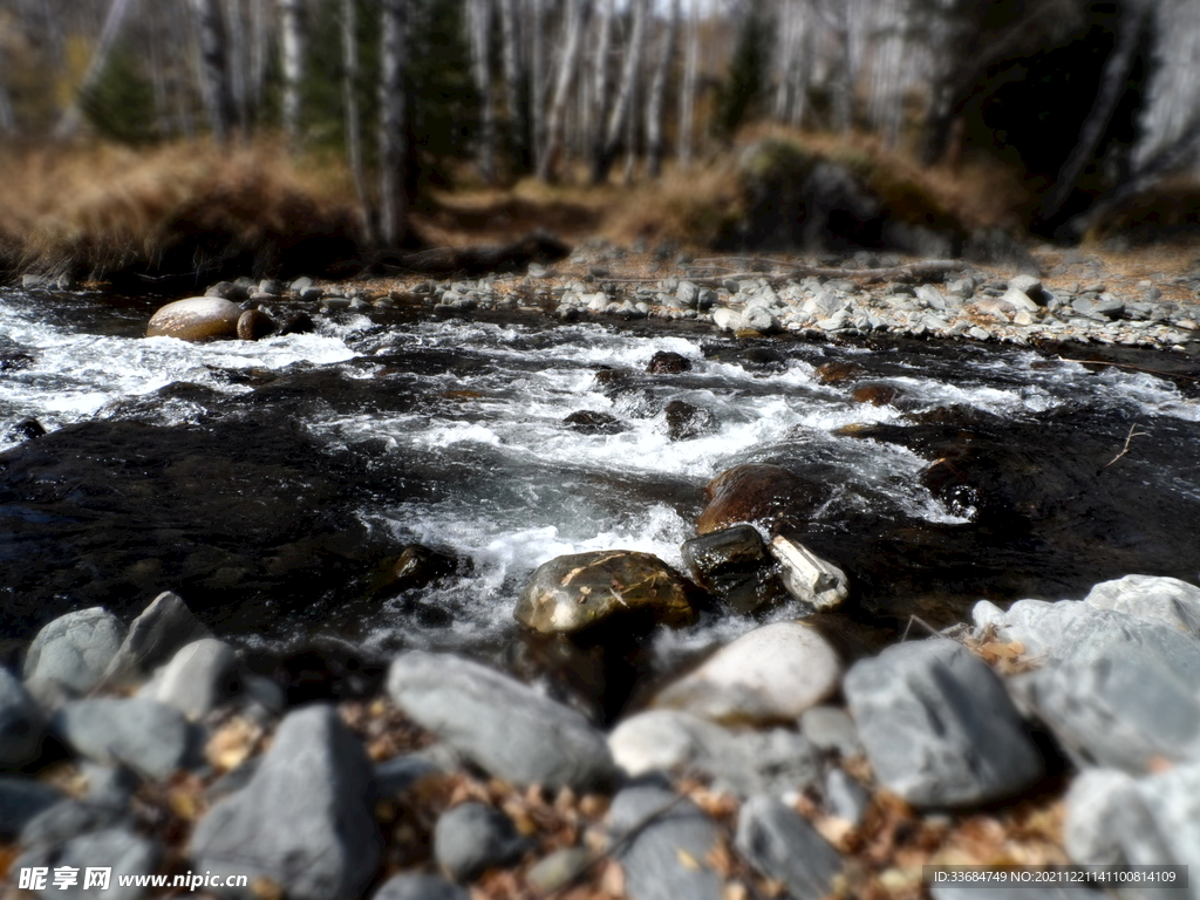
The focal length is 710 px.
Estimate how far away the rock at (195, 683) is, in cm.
238.9
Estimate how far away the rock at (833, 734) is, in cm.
234.2
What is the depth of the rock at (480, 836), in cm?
186.2
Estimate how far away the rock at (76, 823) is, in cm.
185.8
